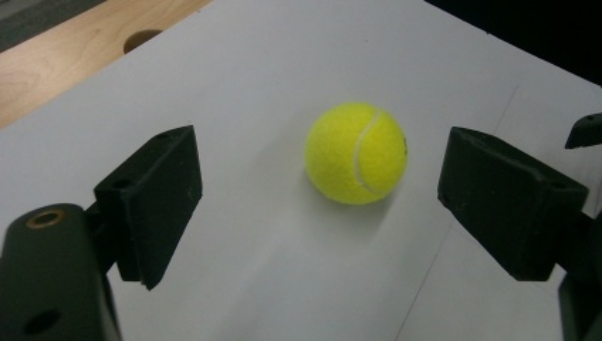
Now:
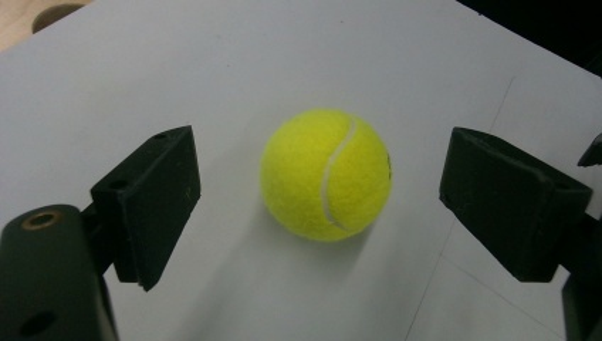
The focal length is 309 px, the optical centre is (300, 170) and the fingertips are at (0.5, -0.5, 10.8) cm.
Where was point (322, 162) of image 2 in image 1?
[354, 137]
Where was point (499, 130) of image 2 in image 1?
[503, 129]
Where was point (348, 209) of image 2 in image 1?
[374, 173]
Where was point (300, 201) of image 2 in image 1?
[337, 166]
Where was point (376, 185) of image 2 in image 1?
[395, 156]
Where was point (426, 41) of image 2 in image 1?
[440, 56]
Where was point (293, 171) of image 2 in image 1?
[332, 144]
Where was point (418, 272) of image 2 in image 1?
[431, 238]
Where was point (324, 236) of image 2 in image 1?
[355, 196]
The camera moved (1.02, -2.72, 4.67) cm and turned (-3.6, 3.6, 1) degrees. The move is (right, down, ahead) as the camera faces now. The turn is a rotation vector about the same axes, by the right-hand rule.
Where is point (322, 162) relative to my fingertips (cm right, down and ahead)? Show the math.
Match in image 1: (354, 137)
Lens distortion: small
Without the rotation = (354, 137) rotated by (3.6, -3.6, -1) degrees = (334, 117)
Parallax in y = 117 − 162 = -45 px
Pixels from centre = 117 − 170 = -53 px
Depth = (focal length × move down − pixels from centre × move ahead) / parallax = (309 × (-2.72) − (-53) × 4.67) / (-45) = (-840.48 − (-247.51)) / (-45) = -592.97 / (-45) = 13.2 cm
Right of the camera = (x − centre x) × depth / focal length = (322 − 300) × 13.2 / 309 = 0.9 cm
Down from the camera = (y − centre y) × depth / focal length = (162 − 170) × 13.2 / 309 = -0.3 cm
From the fingertips = (right, down, depth) − fingertips = (0.9, -0.3, 13.2) − (0.5, -0.5, 10.8) = (0.4, 0.2, 2.4) cm
Between the fingers? no
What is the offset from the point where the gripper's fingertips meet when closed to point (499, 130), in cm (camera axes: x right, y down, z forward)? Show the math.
Match in image 1: (503, 129)
Lens distortion: small
Without the rotation = (503, 129) rotated by (3.6, -3.6, -1) degrees = (477, 108)
Parallax in x = 477 − 499 = -22 px
Pixels from centre = 477 − 300 = 177 px
Depth = (focal length × move right − pixels from centre × move ahead) / parallax = (309 × 1.02 − 177 × 4.67) / (-22) = (315.18 − 826.59) / (-22) = -511.41 / (-22) = 23.2 cm
Right of the camera = (x − centre x) × depth / focal length = (499 − 300) × 23.2 / 309 = 14.9 cm
Down from the camera = (y − centre y) × depth / focal length = (130 − 170) × 23.2 / 309 = -3.0 cm
From the fingertips = (right, down, depth) − fingertips = (14.9, -3.0, 23.2) − (0.5, -0.5, 10.8) = (14.4, -2.5, 12.4) cm
Between the fingers? no
